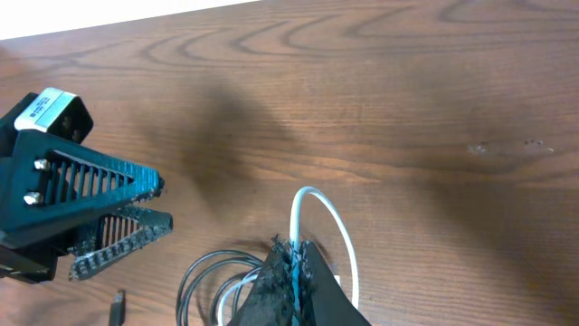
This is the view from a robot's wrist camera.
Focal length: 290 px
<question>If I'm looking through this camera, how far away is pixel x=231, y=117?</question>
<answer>44.8 centimeters or so.</answer>
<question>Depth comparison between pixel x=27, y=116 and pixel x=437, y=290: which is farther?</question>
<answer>Pixel x=437, y=290 lies farther out.</answer>
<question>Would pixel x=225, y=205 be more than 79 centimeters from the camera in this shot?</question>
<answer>No</answer>
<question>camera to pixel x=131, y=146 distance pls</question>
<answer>That's 47.6 centimeters.</answer>
